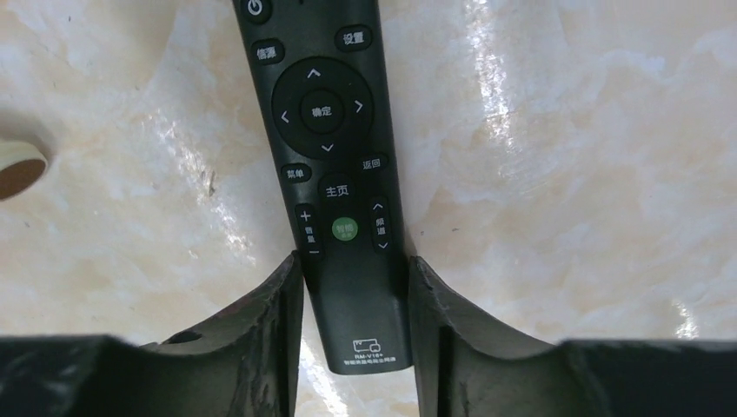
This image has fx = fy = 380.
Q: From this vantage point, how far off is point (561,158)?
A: 13.1 centimeters.
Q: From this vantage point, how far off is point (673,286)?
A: 15.5 centimeters.
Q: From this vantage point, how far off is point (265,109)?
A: 11.3 centimeters.
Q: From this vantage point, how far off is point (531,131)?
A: 12.7 centimeters.
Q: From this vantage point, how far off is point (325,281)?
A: 13.7 centimeters.
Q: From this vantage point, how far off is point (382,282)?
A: 13.8 centimeters.
